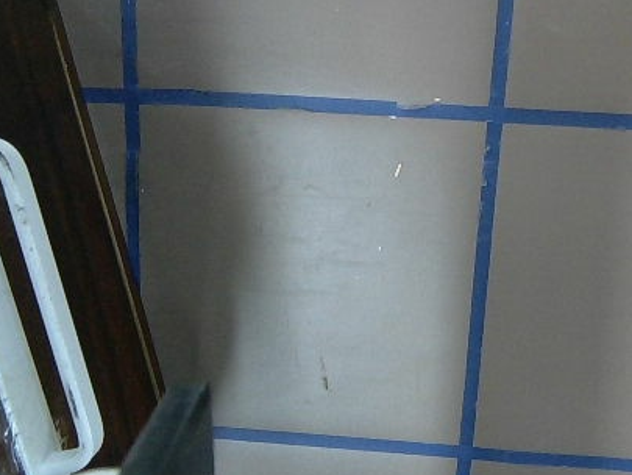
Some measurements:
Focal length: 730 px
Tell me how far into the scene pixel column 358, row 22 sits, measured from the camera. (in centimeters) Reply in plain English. In camera coordinates, pixel column 358, row 22 has a depth of 44.7 cm.
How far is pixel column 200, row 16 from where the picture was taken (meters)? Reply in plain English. The z-distance from the camera to pixel column 200, row 16 is 0.460 m.
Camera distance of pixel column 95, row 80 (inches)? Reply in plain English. Pixel column 95, row 80 sits 18.8 in from the camera.
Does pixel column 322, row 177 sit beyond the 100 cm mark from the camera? Nope
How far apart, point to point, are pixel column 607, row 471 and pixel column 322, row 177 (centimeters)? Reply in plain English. The real-world distance between pixel column 607, row 471 and pixel column 322, row 177 is approximately 28.5 cm.
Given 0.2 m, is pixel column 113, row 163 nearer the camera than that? Nope
